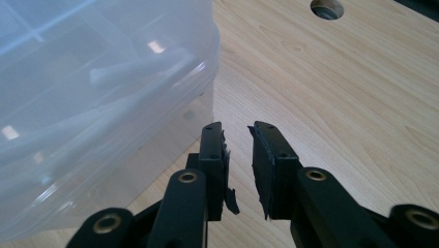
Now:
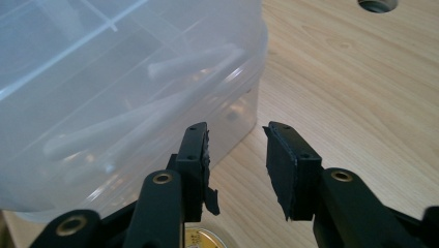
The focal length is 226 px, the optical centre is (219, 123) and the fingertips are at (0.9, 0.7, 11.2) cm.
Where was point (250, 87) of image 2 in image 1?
[203, 89]
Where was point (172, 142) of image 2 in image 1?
[120, 147]
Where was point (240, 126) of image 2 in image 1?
[197, 125]
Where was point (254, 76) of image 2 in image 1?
[207, 79]
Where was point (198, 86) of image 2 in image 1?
[147, 91]
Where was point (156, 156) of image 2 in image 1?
[104, 162]
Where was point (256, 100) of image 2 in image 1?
[211, 100]
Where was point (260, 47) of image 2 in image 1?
[212, 51]
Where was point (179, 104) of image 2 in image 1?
[128, 109]
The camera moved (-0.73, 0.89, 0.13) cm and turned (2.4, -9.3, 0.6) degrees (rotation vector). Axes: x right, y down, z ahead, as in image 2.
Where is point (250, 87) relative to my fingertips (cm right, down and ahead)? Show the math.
In image 1: (203, 89)
Lens distortion: small
Corrected for the turn = (203, 89) rotated by (-2.4, 9.3, -0.6) degrees = (239, 99)
Disparity in y = 99 - 87 = 12 px
Pixels from centre = 99 - 123 = -24 px
Depth = (focal length * move down - pixels from centre * move ahead) / disparity = (226 * 0.89 - (-24) * 0.13) / 12 = (201.14 - (-3.12)) / 12 = 204.26 / 12 = 17.0 cm
Right of the camera = (x - centre x) * depth / focal length = (250 - 219) * 17.0 / 226 = 2.3 cm
Down from the camera = (y - centre y) * depth / focal length = (87 - 123) * 17.0 / 226 = -2.7 cm
From the fingertips = (right, down, depth) - fingertips = (2.3, -2.7, 17.0) - (0.9, 0.7, 11.2) = (1.4, -3.4, 5.8) cm
If I closed now, would that point be between the fingertips? no
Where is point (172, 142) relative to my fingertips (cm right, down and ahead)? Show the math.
In image 1: (120, 147)
Lens distortion: small
Corrected for the turn = (120, 147) rotated by (-2.4, 9.3, -0.6) degrees = (161, 156)
Disparity in y = 156 - 142 = 14 px
Pixels from centre = 156 - 123 = 33 px
Depth = (focal length * move down - pixels from centre * move ahead) / disparity = (226 * 0.89 - 33 * 0.13) / 14 = (201.14 - 4.29) / 14 = 196.85 / 14 = 14.1 cm
Right of the camera = (x - centre x) * depth / focal length = (172 - 219) * 14.1 / 226 = -2.9 cm
Down from the camera = (y - centre y) * depth / focal length = (142 - 123) * 14.1 / 226 = 1.2 cm
From the fingertips = (right, down, depth) - fingertips = (-2.9, 1.2, 14.1) - (0.9, 0.7, 11.2) = (-3.8, 0.5, 2.9) cm
If I closed now, would that point be between the fingertips? no
